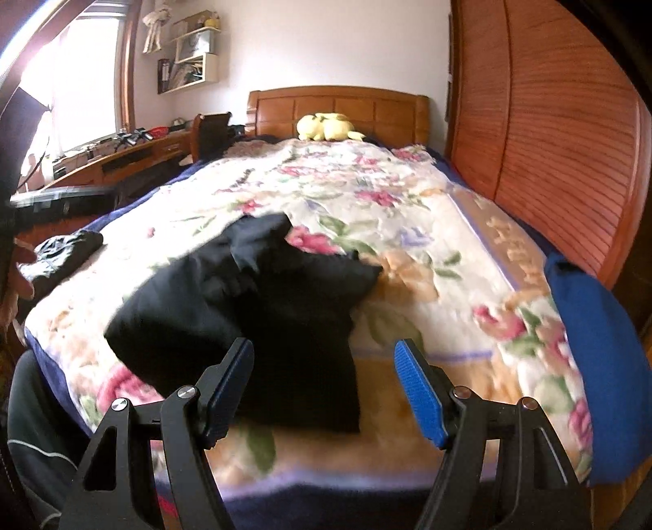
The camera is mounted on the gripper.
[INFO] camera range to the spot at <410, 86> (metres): 1.52
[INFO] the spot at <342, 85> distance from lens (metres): 1.59
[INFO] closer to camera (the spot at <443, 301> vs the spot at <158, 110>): spot at <443, 301>
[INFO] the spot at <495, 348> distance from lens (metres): 0.27
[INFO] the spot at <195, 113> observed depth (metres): 1.76
